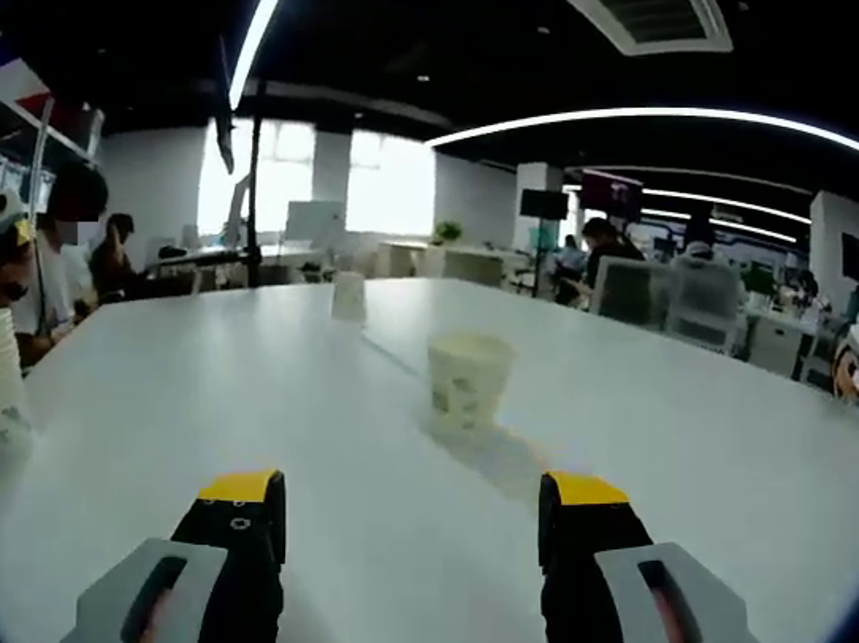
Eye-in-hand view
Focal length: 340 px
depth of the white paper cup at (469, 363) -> ~0.234 m.
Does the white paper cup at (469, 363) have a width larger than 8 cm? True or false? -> False.
